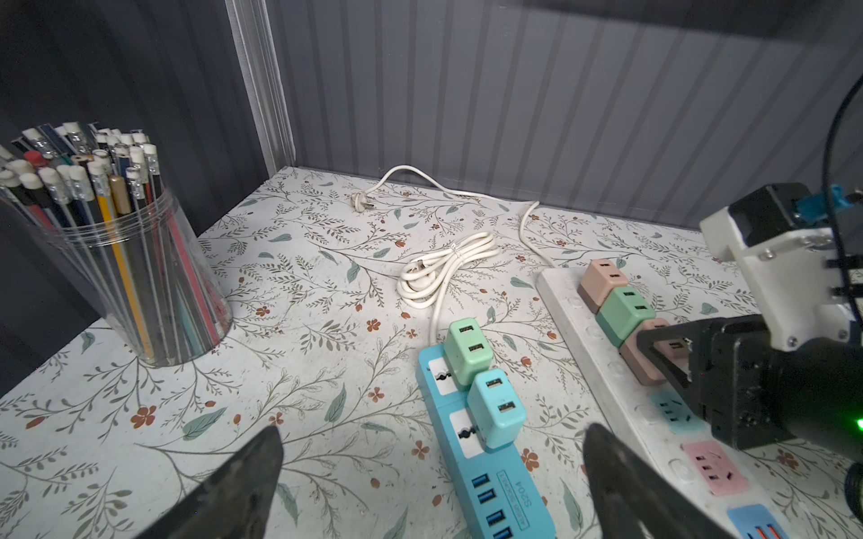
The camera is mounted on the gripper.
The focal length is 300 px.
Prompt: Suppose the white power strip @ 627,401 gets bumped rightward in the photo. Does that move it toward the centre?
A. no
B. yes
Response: A

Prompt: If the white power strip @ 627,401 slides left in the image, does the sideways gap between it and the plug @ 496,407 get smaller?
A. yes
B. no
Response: A

